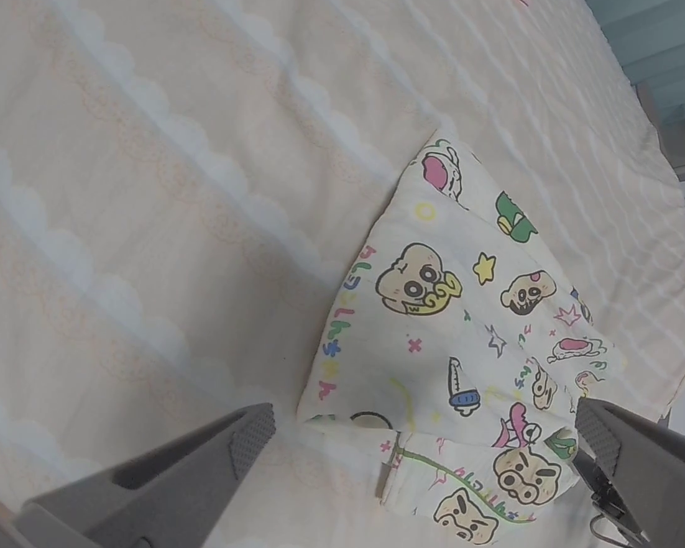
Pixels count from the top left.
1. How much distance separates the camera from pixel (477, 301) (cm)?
Roughly 19.2 centimetres from the viewpoint.
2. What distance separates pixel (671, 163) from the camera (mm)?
Its depth is about 881 millimetres.
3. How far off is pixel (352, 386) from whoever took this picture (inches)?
It's about 6.2 inches away.
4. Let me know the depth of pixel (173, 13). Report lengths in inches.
5.7 inches, roughly.
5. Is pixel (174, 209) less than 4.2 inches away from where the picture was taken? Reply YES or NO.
NO
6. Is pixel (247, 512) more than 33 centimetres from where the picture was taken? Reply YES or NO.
NO
